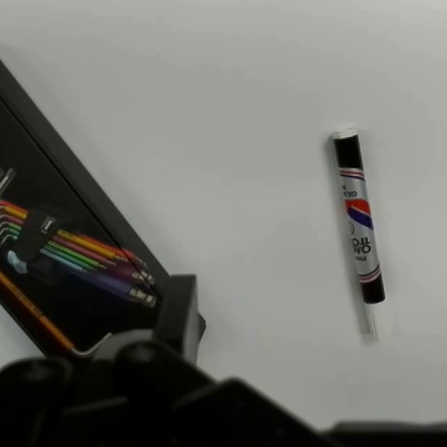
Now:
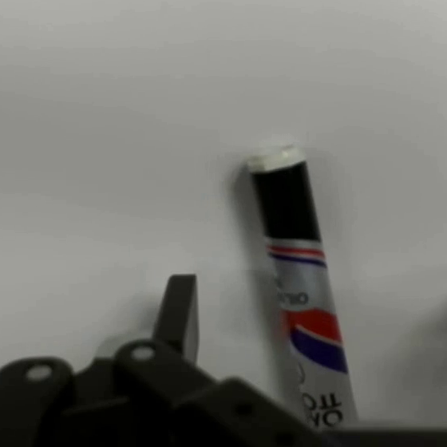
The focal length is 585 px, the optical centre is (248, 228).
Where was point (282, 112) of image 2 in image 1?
[347, 112]
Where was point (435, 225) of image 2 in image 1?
[415, 164]
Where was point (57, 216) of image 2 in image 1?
[246, 157]
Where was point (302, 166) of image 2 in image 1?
[356, 136]
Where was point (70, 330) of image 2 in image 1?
[247, 210]
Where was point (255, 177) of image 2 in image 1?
[335, 141]
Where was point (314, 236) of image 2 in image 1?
[360, 166]
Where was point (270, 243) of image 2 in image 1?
[341, 169]
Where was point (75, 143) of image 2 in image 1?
[256, 125]
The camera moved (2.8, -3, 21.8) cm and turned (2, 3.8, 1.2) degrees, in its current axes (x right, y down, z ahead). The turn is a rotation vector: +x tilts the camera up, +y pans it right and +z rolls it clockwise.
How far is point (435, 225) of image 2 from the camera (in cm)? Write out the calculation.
In image 1: (415, 164)
Lens distortion: small
Without the rotation = (415, 164) rotated by (-2, -3.8, -1.2) degrees = (372, 182)
Parallax in x = 372 − 435 = -63 px
Pixels from centre = 372 − 248 = 124 px
Depth = (focal length × move right − pixels from centre × move ahead) ÷ parallax = (585 × 2.8 − 124 × 21.8) ÷ (-63) = (1638 − 2703.2) ÷ (-63) = -1065.2 ÷ (-63) = 16.9 cm
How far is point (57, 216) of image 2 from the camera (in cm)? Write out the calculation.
In image 1: (246, 157)
Lens distortion: small
Without the rotation = (246, 157) rotated by (-2, -3.8, -1.2) degrees = (206, 178)
Parallax in x = 206 − 57 = 149 px
Pixels from centre = 206 − 248 = -42 px
Depth = (focal length × move right − pixels from centre × move ahead) ÷ parallax = (585 × 2.8 − (-42) × 21.8) ÷ 149 = (1638 − (-915.6)) ÷ 149 = 2553.6 ÷ 149 = 17.1 cm
